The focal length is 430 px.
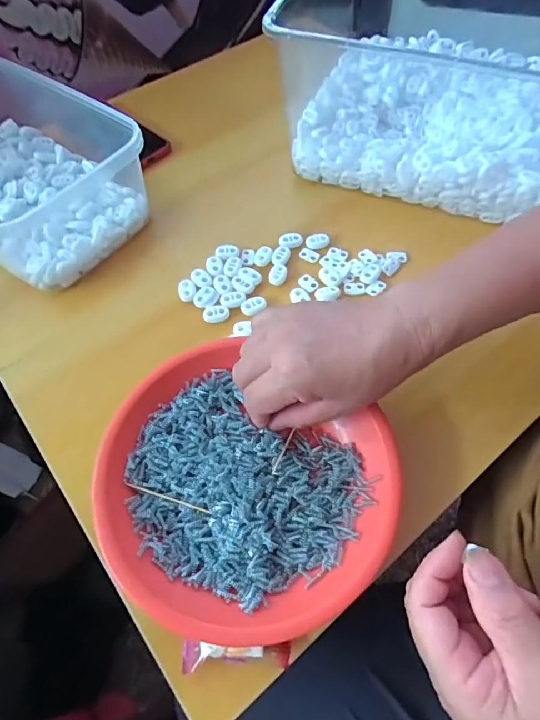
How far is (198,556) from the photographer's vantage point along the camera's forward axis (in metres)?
0.27

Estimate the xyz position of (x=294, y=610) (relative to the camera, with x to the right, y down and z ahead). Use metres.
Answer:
(0.014, 0.142, 0.247)

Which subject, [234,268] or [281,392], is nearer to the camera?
[281,392]

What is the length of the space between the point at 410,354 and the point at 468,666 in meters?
0.15

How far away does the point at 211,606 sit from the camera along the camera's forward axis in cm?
25.1

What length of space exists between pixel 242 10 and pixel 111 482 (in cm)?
107.2

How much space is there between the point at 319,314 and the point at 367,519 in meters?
0.13

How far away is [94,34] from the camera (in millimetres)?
780

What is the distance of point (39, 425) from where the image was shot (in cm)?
33.1

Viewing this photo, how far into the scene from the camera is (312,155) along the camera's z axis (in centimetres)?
42.9

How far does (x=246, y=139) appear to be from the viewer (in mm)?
491

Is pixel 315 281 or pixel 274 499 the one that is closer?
pixel 274 499

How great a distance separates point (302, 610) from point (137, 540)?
0.11 metres

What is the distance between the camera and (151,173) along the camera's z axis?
1.582 ft

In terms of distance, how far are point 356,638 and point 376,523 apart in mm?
109

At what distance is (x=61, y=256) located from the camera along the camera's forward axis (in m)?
0.38

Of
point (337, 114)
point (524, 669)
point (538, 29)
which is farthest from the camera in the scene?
point (538, 29)

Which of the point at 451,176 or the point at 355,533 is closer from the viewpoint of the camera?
the point at 355,533

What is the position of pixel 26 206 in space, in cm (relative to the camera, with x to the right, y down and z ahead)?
(-23.2, -14.6, 41.3)

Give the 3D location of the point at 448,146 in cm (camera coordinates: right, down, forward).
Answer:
(16.7, -20.0, 40.7)

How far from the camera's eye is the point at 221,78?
0.59m

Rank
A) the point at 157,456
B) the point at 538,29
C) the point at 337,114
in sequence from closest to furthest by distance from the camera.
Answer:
1. the point at 157,456
2. the point at 337,114
3. the point at 538,29

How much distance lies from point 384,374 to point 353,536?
104 millimetres
